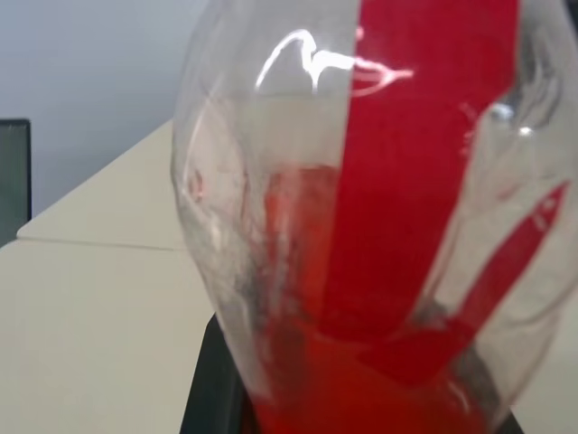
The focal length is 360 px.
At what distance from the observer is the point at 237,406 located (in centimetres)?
5.6

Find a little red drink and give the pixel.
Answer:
(362, 379)

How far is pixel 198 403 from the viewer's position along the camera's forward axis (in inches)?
2.51

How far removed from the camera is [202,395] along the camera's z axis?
63mm
